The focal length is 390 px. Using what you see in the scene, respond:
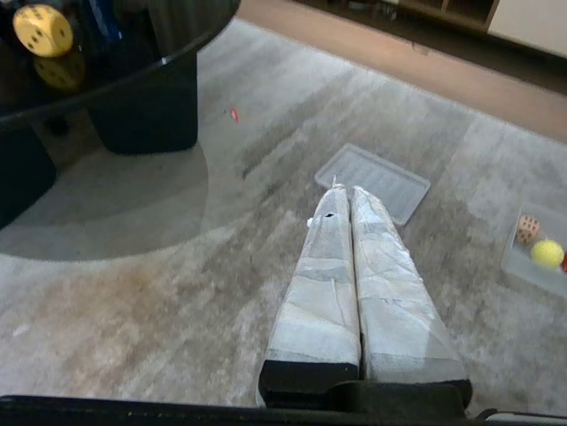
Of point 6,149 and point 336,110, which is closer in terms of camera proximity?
point 6,149

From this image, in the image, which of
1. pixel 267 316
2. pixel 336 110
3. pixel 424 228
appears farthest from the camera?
pixel 336 110

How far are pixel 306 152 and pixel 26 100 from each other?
70.7 centimetres

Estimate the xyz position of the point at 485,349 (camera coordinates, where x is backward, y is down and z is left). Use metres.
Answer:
(-0.729, 0.272, -0.403)

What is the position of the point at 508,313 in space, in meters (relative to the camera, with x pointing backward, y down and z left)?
(-0.778, 0.214, -0.480)

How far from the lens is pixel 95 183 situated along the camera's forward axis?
3.318 ft

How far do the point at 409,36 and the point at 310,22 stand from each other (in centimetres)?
42.4

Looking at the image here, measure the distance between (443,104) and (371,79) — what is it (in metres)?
0.270

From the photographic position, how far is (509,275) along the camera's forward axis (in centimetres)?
83.8

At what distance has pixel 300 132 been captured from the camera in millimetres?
1156

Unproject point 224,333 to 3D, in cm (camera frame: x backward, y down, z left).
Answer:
(-75.6, 23.6, 11.4)

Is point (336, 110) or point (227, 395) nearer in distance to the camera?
point (227, 395)

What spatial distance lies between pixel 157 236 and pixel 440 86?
1.098 meters

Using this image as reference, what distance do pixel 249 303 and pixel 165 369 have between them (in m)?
0.195

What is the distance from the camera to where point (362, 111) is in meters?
1.231

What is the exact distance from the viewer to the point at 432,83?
4.475 feet

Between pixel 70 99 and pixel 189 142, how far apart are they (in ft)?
1.882

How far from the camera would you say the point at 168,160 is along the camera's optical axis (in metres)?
1.072

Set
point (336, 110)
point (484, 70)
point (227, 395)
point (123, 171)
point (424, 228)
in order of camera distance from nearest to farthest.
1. point (227, 395)
2. point (424, 228)
3. point (123, 171)
4. point (336, 110)
5. point (484, 70)

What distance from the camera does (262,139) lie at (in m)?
1.129

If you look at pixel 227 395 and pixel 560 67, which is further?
pixel 560 67

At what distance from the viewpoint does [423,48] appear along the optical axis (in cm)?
152.9

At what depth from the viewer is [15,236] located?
2.965 feet
